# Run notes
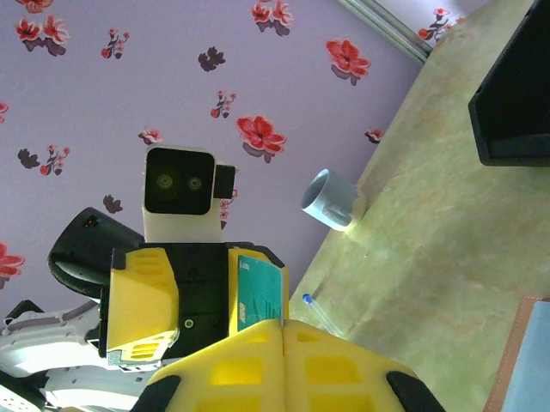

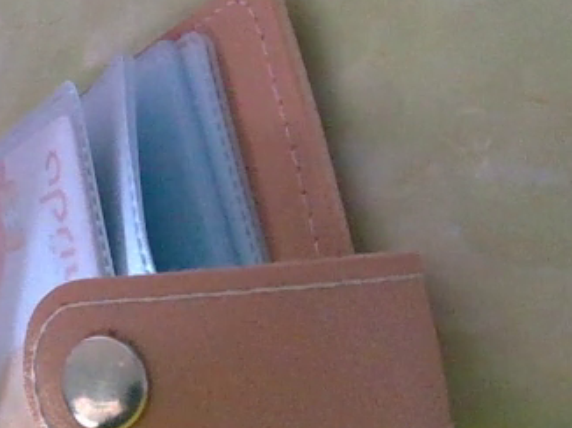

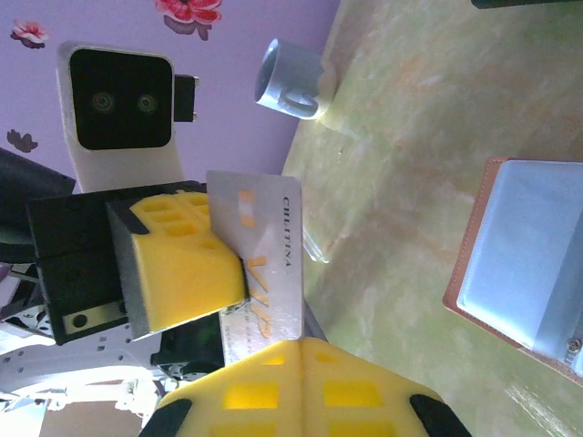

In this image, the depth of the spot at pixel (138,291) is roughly 11.9 centimeters.
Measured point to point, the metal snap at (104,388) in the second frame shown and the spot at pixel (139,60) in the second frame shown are 4.9 centimeters apart.
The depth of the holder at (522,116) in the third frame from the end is 34.3 centimeters.
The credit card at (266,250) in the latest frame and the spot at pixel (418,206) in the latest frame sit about 22.3 centimeters from each other.
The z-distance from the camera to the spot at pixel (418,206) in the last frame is 29.2 centimeters.
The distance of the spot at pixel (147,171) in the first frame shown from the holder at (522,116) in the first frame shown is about 36.9 centimeters.
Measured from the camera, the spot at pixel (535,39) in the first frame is 33.5 centimeters away.
